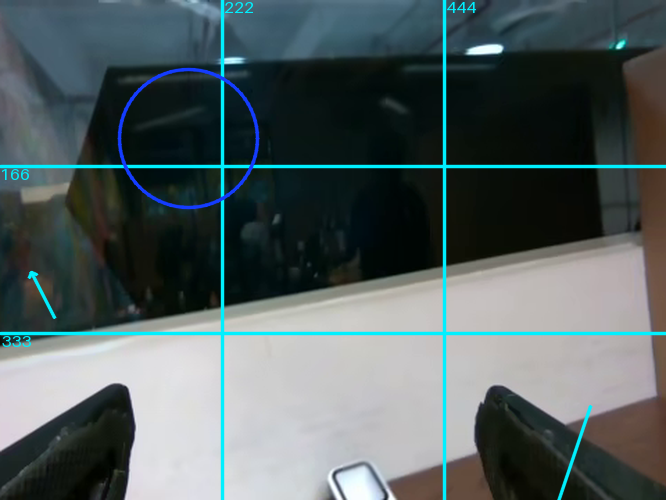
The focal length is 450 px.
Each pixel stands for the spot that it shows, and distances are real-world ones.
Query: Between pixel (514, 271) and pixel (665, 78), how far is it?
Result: approx. 50.6 centimetres
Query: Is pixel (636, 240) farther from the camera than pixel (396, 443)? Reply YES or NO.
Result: YES
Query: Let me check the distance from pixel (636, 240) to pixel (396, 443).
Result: approx. 70.8 centimetres
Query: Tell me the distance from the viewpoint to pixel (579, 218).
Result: approx. 104.9 centimetres
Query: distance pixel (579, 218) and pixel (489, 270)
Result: approx. 29.4 centimetres
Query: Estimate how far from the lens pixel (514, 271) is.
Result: approx. 93.5 centimetres
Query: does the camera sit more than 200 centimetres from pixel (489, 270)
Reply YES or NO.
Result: NO
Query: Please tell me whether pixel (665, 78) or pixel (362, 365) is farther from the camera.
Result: pixel (665, 78)
